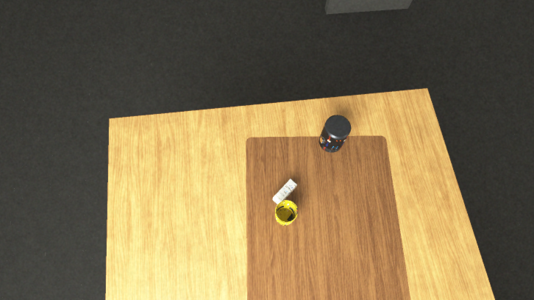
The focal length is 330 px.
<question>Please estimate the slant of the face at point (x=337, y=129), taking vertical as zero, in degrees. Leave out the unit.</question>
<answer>90</answer>
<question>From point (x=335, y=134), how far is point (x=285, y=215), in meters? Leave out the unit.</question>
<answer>0.263</answer>
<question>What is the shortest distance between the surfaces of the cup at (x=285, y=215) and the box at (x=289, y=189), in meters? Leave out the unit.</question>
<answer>0.007</answer>
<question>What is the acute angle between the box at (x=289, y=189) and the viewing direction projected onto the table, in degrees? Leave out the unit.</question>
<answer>40</answer>
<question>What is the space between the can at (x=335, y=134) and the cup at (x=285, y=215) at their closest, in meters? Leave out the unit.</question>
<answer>0.208</answer>
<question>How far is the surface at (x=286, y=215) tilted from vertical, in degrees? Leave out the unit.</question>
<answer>90</answer>
